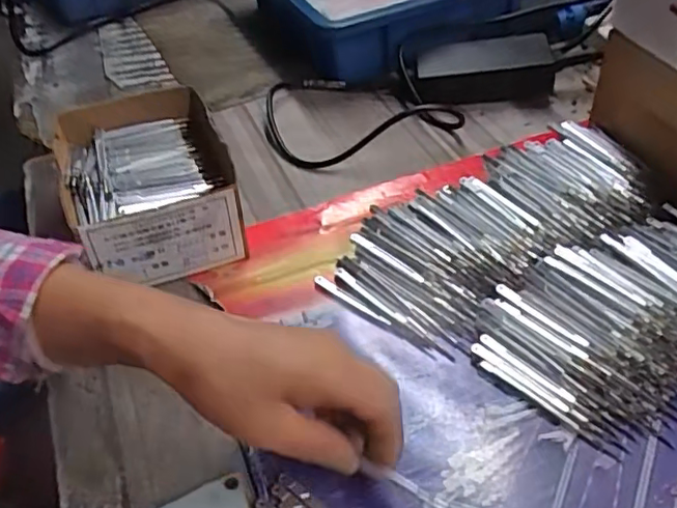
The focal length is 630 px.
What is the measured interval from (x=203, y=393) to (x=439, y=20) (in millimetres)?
465

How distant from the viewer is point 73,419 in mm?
394

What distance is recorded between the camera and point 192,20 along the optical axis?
730mm

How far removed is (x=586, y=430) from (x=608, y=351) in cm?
5.2

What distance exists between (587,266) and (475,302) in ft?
0.264

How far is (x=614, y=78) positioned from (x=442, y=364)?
0.283 metres

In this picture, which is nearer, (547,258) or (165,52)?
(547,258)

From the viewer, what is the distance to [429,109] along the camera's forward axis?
0.559 metres

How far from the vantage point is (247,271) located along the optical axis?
1.553ft

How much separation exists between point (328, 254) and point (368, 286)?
0.048 metres

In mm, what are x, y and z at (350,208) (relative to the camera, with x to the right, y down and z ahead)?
(10, -36, 506)

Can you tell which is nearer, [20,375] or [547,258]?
[20,375]

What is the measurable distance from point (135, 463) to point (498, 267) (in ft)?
0.872

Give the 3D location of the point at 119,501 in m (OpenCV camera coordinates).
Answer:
(-0.123, 0.140, 0.355)

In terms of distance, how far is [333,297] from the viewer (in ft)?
1.484

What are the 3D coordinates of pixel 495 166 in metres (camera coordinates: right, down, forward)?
(0.125, -0.070, 0.501)

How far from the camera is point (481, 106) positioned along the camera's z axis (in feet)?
1.978

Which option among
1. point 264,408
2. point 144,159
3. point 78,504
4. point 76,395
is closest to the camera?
point 264,408

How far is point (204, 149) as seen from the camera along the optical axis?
1.697ft

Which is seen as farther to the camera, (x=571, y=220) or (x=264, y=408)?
(x=571, y=220)

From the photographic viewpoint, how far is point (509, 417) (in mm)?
380

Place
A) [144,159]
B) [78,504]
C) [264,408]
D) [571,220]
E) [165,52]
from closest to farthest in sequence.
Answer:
1. [264,408]
2. [78,504]
3. [571,220]
4. [144,159]
5. [165,52]

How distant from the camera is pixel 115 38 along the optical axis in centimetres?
72.9
